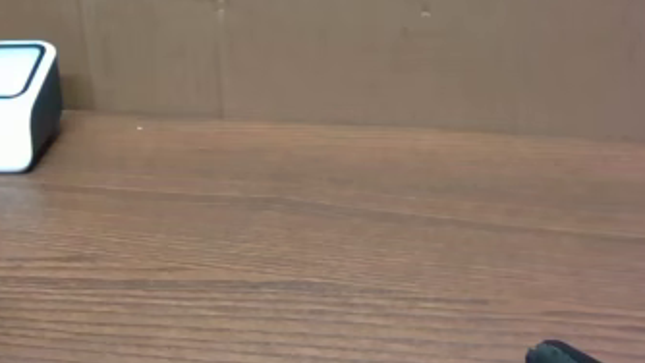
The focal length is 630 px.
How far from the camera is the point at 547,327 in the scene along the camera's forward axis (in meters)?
0.39

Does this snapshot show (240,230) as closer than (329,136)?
Yes

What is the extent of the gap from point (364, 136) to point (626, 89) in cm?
22.8

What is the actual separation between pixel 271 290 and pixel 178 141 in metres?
0.24

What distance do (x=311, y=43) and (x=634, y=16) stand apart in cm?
27.0

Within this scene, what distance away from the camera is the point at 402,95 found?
0.61m

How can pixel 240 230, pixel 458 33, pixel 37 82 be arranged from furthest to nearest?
pixel 458 33, pixel 37 82, pixel 240 230

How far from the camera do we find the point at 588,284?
0.42 m

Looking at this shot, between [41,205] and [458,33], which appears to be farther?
[458,33]

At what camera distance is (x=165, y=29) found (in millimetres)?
609

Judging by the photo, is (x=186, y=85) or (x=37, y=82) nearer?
(x=37, y=82)

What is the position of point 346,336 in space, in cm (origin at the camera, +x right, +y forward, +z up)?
(1.2, 37.0, -8.8)

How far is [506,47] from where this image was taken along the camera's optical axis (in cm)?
57.9

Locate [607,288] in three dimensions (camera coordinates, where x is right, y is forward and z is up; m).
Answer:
(0.172, 0.421, -0.065)

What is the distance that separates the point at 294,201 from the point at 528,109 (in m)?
0.25

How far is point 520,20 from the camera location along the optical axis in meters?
0.57

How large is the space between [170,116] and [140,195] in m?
0.17

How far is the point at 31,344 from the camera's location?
34.9 cm

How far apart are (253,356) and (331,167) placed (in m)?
0.23

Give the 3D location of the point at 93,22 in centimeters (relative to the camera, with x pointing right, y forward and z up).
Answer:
(-23.7, 61.4, 16.5)

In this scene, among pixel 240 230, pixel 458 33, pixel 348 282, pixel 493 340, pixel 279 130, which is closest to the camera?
pixel 493 340

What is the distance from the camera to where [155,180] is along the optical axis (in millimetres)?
522

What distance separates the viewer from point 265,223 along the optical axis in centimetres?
47.0
